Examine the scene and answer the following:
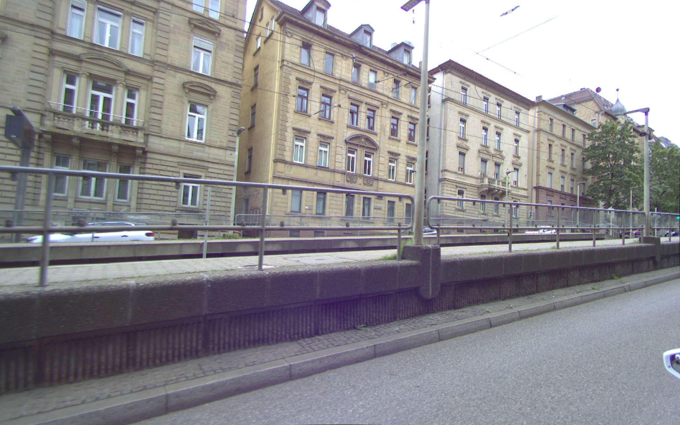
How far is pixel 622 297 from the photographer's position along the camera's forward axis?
6937 millimetres

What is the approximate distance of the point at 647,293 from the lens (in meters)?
7.31

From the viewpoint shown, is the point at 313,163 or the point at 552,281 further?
the point at 313,163

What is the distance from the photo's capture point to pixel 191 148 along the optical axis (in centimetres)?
2074

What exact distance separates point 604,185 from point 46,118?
53854 mm

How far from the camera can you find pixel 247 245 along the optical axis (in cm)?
1159

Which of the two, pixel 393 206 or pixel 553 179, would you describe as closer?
pixel 393 206

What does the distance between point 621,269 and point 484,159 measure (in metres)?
30.1

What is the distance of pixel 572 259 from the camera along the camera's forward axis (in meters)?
7.35

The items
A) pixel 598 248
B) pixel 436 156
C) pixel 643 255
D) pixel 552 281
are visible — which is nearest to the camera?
pixel 552 281

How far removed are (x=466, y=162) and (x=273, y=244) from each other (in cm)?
2837

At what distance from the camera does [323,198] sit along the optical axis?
1023 inches

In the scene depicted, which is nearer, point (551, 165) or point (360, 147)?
point (360, 147)

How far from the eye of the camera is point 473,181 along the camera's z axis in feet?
118

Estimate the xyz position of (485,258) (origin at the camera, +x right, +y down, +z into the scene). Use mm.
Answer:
(2317, 683, 5677)

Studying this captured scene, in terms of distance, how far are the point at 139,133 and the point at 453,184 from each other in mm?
26849

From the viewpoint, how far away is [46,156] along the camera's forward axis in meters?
17.1

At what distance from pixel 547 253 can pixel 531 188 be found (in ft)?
137

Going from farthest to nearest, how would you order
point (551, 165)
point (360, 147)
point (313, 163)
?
1. point (551, 165)
2. point (360, 147)
3. point (313, 163)

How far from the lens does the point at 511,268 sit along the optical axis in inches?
238

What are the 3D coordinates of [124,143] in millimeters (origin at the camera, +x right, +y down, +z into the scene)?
(-11775, -3682, 18828)

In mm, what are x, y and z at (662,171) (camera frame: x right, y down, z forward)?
(43596, -5747, 47600)

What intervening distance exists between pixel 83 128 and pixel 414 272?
19265 mm
